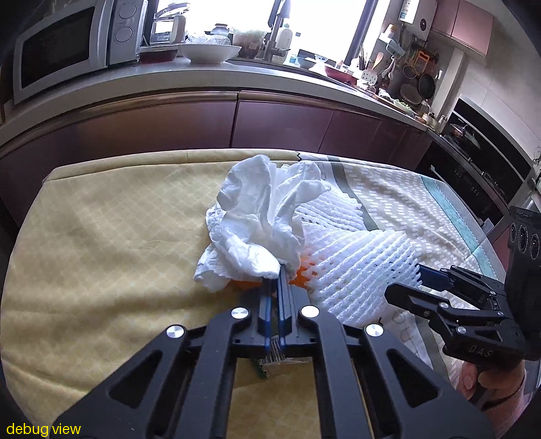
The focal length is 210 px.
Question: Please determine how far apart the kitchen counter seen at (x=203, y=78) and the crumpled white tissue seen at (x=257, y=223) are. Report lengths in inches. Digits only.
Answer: 15.7

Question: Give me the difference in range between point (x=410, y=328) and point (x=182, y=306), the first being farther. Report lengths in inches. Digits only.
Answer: 1.0

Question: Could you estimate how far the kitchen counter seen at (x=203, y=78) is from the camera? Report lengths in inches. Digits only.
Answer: 13.8

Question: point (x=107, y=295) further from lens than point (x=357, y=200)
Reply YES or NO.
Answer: NO

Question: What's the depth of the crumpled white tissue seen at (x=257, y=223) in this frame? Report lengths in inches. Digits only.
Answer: 5.1

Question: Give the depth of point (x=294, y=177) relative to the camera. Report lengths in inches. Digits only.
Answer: 5.8

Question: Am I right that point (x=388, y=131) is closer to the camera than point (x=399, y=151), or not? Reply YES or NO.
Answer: YES

